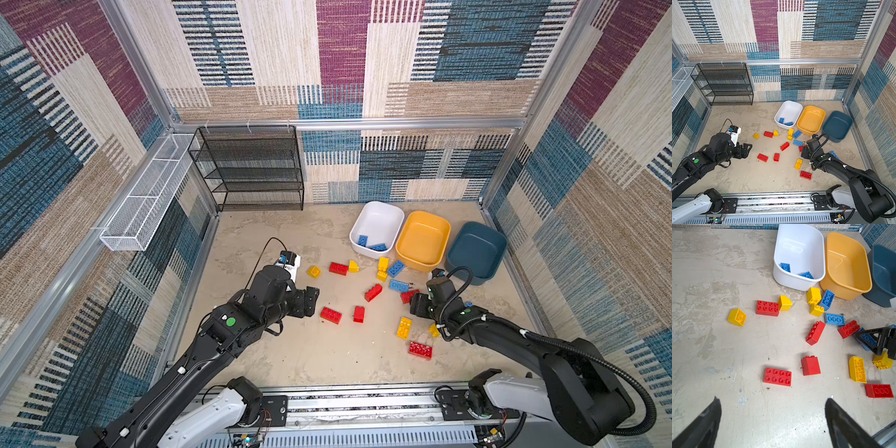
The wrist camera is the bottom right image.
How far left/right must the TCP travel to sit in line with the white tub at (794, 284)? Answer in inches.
2.8 inches right to line up with the white tub at (794, 284).
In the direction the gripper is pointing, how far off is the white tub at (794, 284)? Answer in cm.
Around 34.6 centimeters forward.
